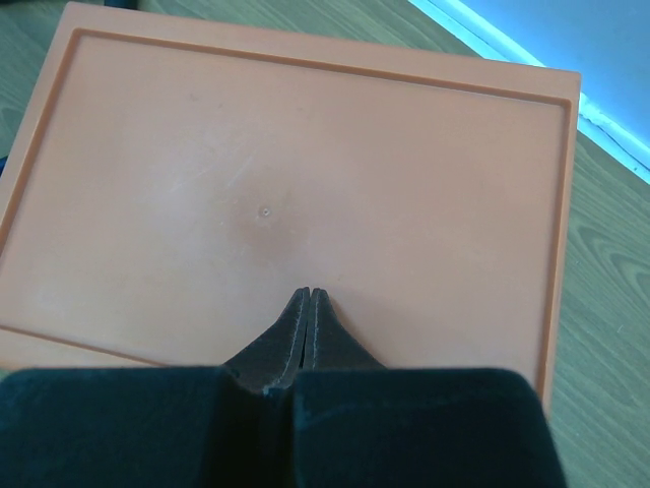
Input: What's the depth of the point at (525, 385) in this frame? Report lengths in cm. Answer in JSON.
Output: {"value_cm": 3.4}
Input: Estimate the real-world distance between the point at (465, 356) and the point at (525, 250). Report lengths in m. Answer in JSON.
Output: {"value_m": 0.046}
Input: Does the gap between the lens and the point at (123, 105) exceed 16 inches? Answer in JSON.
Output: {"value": false}
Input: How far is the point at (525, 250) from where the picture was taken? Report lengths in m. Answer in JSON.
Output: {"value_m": 0.151}
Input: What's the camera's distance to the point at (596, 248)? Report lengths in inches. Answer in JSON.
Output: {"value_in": 11.5}
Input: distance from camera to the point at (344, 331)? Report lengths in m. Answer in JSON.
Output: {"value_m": 0.102}
